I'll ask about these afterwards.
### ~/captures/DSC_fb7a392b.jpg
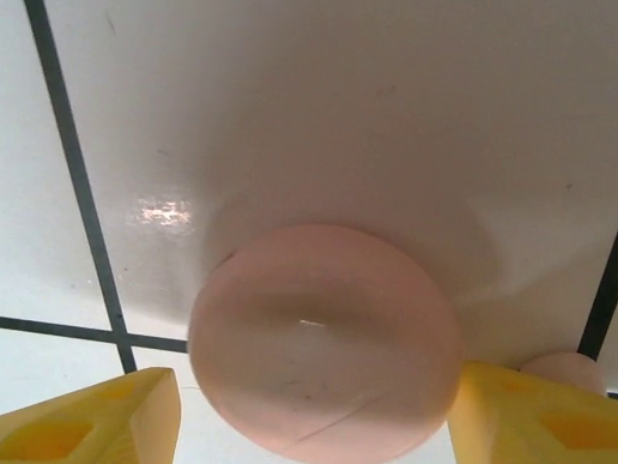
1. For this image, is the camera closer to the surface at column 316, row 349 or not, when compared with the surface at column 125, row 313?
yep
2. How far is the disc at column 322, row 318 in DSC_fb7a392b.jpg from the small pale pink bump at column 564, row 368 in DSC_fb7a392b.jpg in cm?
about 4.8 centimeters
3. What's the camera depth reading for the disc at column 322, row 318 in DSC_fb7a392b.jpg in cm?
about 7.4 centimeters
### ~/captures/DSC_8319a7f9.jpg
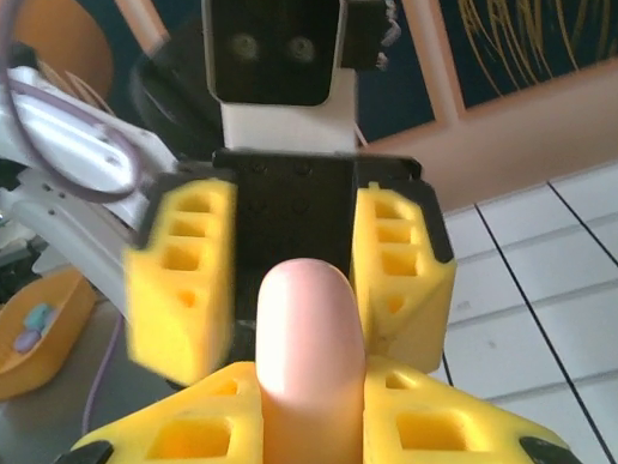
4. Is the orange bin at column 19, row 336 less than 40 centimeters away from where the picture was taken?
nope
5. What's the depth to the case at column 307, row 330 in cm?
about 8.1 centimeters
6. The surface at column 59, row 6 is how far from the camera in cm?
about 62.0 centimeters
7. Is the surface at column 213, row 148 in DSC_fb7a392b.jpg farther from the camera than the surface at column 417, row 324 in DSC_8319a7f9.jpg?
nope
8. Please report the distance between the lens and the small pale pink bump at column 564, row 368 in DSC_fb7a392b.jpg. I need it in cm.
about 8.8 centimeters
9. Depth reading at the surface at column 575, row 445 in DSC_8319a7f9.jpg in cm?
about 38.2 centimeters
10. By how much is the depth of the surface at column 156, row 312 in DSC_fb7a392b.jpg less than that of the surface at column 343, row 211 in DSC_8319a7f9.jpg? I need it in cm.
7.0 centimeters
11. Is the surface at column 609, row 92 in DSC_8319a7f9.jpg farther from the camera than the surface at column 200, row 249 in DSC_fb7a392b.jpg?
yep
